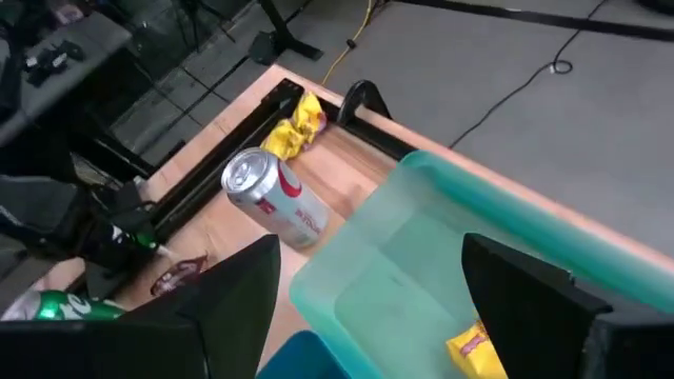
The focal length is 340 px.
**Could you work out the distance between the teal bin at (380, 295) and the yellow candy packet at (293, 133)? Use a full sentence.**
As the crow flies, the teal bin at (380, 295) to the yellow candy packet at (293, 133) is 27.7 centimeters.

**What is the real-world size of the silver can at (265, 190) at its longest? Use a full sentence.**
From one end to the other, the silver can at (265, 190) is roughly 12.6 centimeters.

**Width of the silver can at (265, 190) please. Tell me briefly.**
Edge to edge, the silver can at (265, 190) spans 6.1 centimeters.

